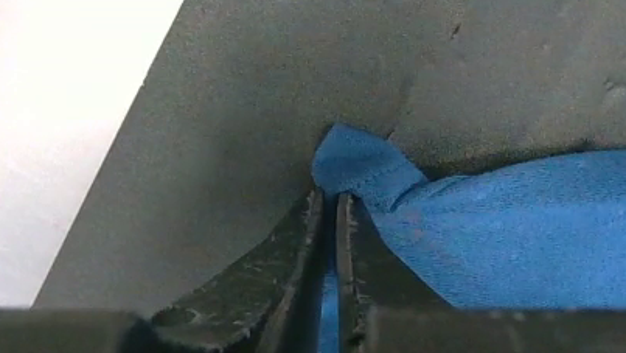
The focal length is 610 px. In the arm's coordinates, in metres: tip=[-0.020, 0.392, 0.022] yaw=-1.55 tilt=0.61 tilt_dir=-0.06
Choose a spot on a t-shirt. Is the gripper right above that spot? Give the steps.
T-shirt: at (620, 241)
Where the gripper would land: (330, 195)
Gap right in the picture ≈ 0.072 m
Gap up in the picture ≈ -0.010 m
Picture right, in the arm's axes = (cos(yaw), sin(yaw)) = (cos(-1.55), sin(-1.55)) = (0.021, -1.000)
Picture up, in the arm's axes = (-sin(yaw), cos(yaw)) = (1.000, 0.021)
Move = gap right · picture right + gap up · picture up = 0.072 · (0.021, -1.000) + (-0.010) · (1.000, 0.021) = (-0.008, -0.072) m
Target = tip + move = (-0.020, 0.392) + (-0.008, -0.072) = (-0.028, 0.320) m
Distance to move = √((-0.008)² + (-0.072)²) = 0.072 m
Lined up (within 0.02 m)? 0.072 ≥ 0.02, so no
